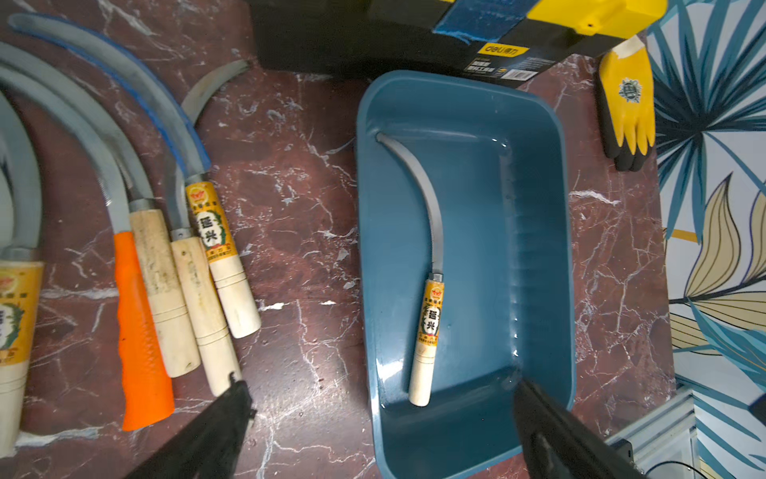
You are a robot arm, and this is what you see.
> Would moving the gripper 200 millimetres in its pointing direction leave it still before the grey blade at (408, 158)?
Yes.
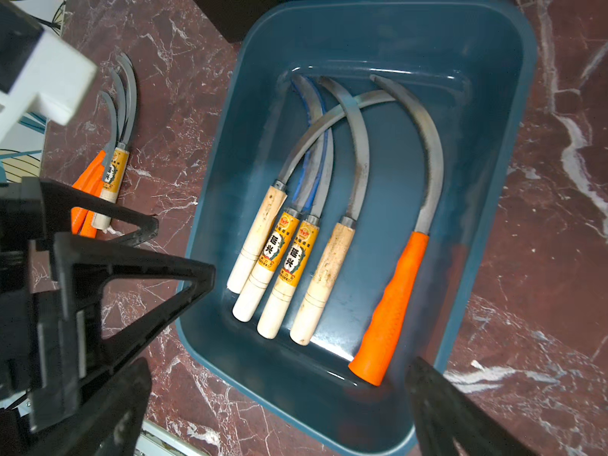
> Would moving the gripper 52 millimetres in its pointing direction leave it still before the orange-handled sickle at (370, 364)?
Yes.
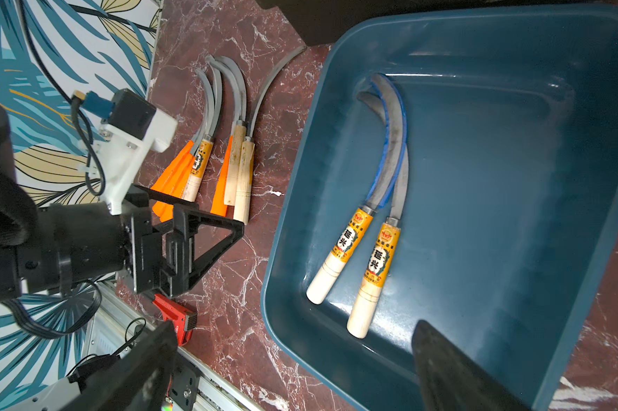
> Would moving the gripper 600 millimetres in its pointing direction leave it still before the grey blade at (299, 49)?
No.
